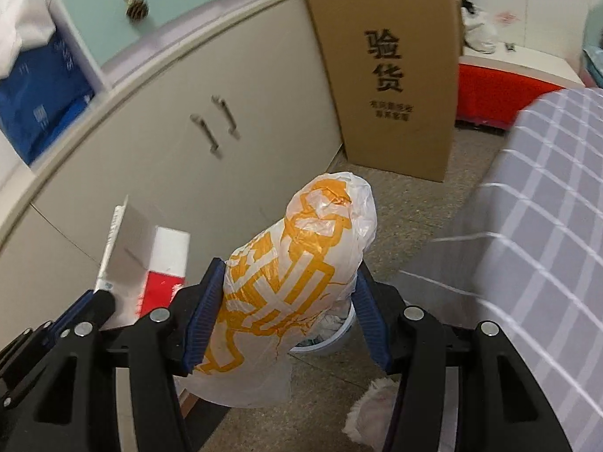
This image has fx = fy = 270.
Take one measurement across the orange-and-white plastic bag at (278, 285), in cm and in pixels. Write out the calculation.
True size ~ 4.6 cm
Edges: (229, 257), (324, 313)
Apparent size = sqrt((324 - 229)**2 + (313 - 257)**2) = 110 px
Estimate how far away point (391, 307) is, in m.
0.081
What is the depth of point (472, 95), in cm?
93.1
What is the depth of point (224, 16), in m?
0.584
